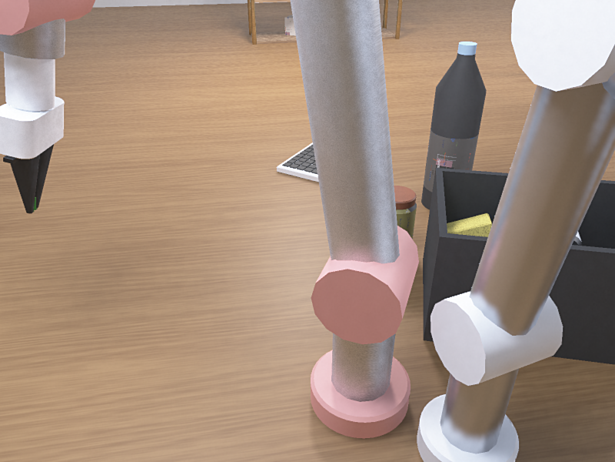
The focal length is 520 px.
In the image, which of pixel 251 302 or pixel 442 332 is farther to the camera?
pixel 251 302

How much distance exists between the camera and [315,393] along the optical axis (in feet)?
1.95

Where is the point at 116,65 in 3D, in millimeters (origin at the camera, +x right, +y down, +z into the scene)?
(-734, -633, 1983)

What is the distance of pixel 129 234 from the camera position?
95.1 cm

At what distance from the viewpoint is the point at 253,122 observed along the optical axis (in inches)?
57.20

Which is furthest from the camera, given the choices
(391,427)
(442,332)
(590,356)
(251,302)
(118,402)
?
(251,302)

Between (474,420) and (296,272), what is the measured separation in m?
0.41

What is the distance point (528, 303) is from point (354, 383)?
22.7cm

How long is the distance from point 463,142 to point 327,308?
554mm

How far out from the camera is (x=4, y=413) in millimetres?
613

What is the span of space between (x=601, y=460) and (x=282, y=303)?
0.44m

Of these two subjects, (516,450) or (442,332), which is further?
(516,450)

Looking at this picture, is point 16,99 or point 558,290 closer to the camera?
point 16,99

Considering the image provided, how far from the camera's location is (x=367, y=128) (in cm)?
42.5

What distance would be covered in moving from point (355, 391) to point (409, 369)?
0.399 feet

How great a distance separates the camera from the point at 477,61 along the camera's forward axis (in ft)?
6.66

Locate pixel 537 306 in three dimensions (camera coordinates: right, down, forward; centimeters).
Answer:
(18.8, 6.2, 42.1)

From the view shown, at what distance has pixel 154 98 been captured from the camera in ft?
5.36

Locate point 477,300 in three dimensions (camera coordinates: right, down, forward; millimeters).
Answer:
(146, 60, 442)

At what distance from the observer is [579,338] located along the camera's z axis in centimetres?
66.5

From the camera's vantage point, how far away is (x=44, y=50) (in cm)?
54.1

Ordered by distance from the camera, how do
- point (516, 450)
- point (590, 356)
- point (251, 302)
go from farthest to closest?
point (251, 302) > point (590, 356) > point (516, 450)

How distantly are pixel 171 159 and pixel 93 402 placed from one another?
724 millimetres
